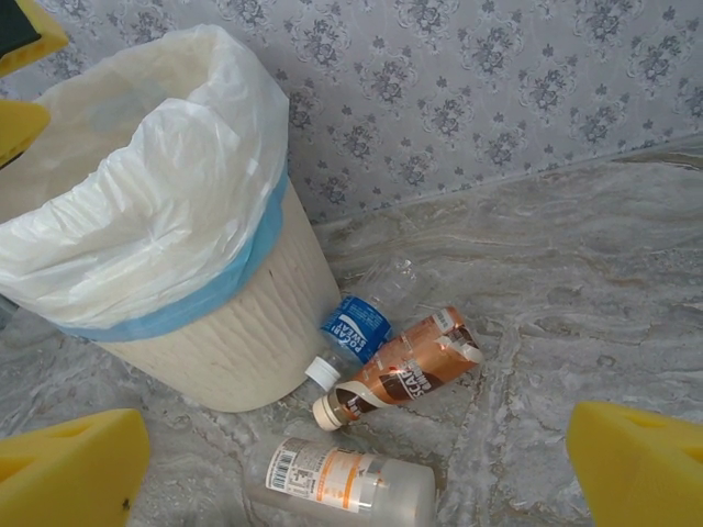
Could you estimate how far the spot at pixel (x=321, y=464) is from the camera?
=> roughly 34.0 cm
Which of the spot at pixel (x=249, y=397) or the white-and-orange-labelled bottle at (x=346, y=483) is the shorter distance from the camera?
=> the white-and-orange-labelled bottle at (x=346, y=483)
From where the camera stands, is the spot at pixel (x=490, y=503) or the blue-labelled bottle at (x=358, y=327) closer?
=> the spot at pixel (x=490, y=503)
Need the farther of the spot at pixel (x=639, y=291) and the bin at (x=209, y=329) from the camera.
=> the spot at pixel (x=639, y=291)
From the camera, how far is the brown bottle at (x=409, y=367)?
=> roughly 37.6 cm
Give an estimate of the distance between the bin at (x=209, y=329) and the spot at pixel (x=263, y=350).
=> roughly 6.8 cm
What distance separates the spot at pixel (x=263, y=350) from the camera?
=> roughly 39.3 cm
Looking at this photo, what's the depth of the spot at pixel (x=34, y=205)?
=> roughly 39.5 cm
